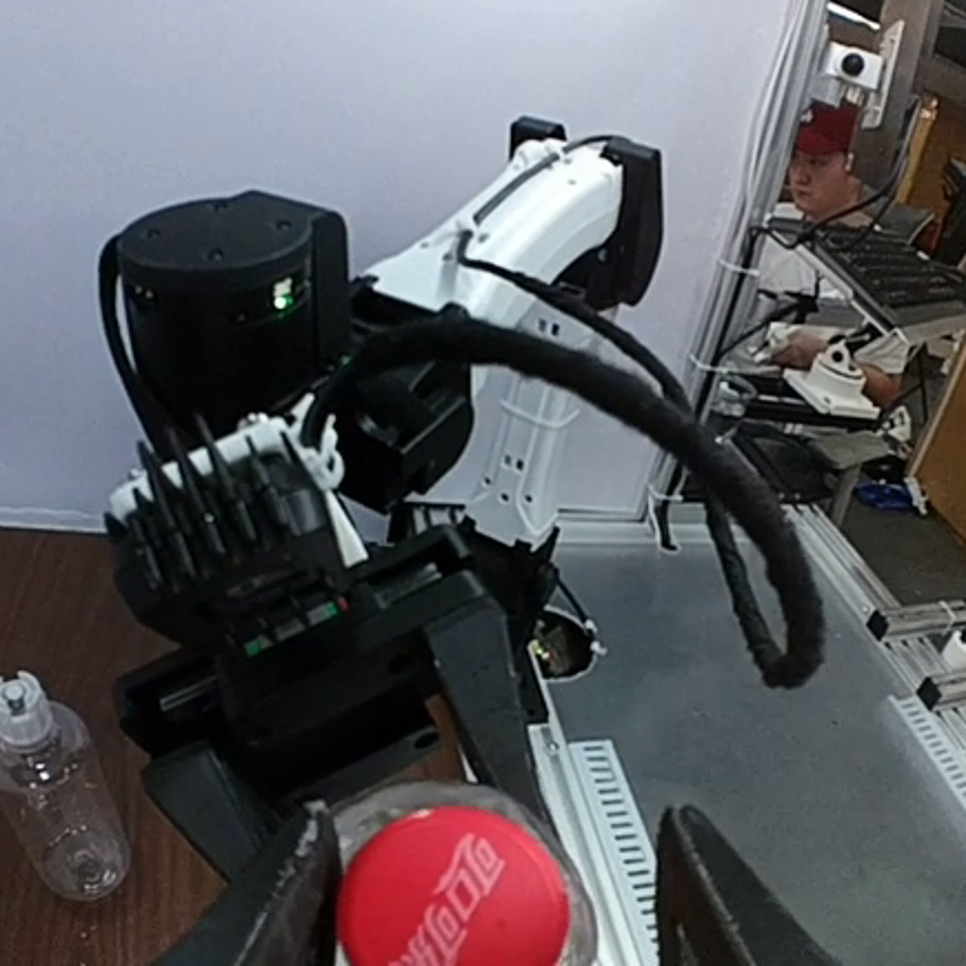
Is it untrue that the red cap at column 458, row 887 is not left of the white cap at column 18, row 709? No.
For an observer way out past the wider bottle at column 38, row 756 and the red cap at column 458, row 887, facing the camera, which would be the foreground object, the red cap at column 458, row 887 or the wider bottle at column 38, row 756? The wider bottle.
From the camera's view, which of left or right makes the statement 'the wider bottle at column 38, row 756 lies to the ___ of the red cap at column 458, row 887' true? Left.
Would an arrow drawn from the gripper pointing toward the white cap at column 18, row 709 aim to the left or right? Left.
